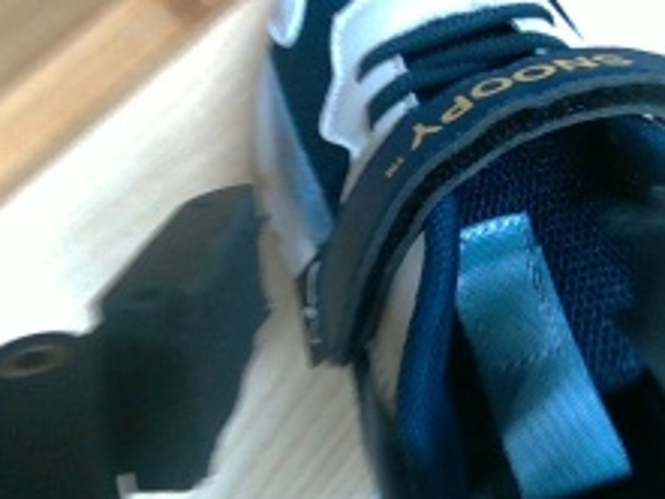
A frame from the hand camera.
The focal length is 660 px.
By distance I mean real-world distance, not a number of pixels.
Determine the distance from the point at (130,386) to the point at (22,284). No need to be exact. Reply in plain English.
Close to 0.14 metres.

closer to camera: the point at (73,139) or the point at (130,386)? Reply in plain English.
Pretty sure it's the point at (130,386).

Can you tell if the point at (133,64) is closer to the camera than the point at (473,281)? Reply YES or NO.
NO.

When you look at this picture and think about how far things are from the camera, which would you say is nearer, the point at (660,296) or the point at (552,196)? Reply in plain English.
The nearer one is the point at (660,296).

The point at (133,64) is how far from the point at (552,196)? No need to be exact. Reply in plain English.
I'd say 0.14 metres.

